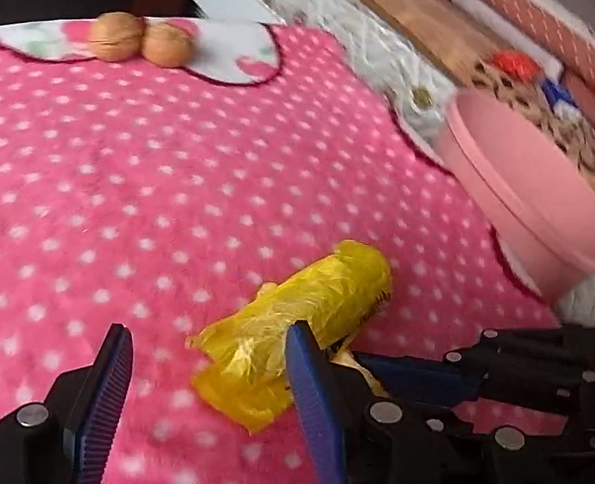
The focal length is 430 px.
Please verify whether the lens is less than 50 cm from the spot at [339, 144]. Yes.
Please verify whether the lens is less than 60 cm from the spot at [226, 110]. Yes.
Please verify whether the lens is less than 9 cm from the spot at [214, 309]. No.
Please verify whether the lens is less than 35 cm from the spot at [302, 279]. Yes.
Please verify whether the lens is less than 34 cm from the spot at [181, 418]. Yes.
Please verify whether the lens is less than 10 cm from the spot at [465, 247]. No.
